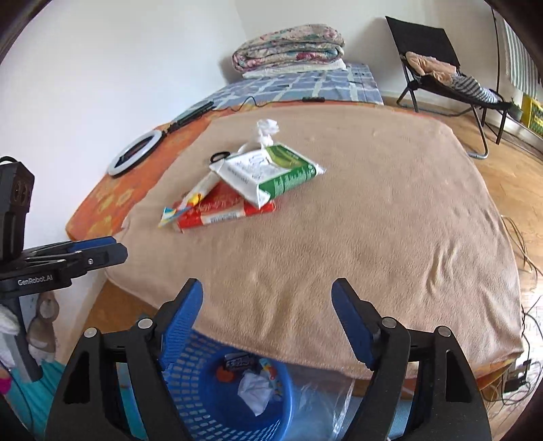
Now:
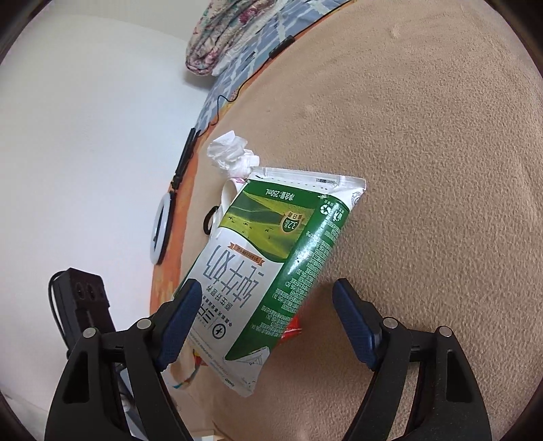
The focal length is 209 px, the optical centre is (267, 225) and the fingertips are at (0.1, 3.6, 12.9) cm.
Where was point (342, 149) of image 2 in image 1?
[319, 158]
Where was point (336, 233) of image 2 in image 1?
[309, 177]
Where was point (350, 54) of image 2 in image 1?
[347, 129]
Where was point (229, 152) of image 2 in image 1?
[268, 129]
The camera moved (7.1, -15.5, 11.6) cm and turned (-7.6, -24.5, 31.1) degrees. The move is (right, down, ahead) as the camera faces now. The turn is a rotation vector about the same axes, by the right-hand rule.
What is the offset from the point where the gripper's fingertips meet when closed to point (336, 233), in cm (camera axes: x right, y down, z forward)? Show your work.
In image 1: (309, 177)
Lens distortion: small
With the camera's turn undone = (309, 177) rotated by (7.6, 24.5, -31.1) degrees = (368, 91)
Disparity in y = 91 - 233 = -142 px
Pixels from centre = 91 - 225 = -134 px
Depth = (focal length × move down - pixels from centre × move ahead) / disparity = (209 × (-15.5) - (-134) × 11.6) / (-142) = (-3239.5 - (-1554.4)) / (-142) = -1685.1 / (-142) = 11.9 cm
Right of the camera ≈ 4.1 cm
Down from the camera ≈ 0.5 cm
Offset = (right, down, depth) - fingertips = (4.1, 0.5, 11.9) - (0.1, 3.6, 12.9) = (4.0, -3.1, -1.0) cm
Between the fingers? no
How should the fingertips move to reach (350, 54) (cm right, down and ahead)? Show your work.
In image 1: (347, 129)
Lens distortion: too large to triangulate
Depth ≈ 14.9 cm
Right of the camera ≈ 8.6 cm
Down from the camera ≈ -17.7 cm
Offset = (right, down, depth) - fingertips = (8.6, -17.7, 14.9) - (0.1, 3.6, 12.9) = (8.5, -21.3, 2.0) cm
Between the fingers? no
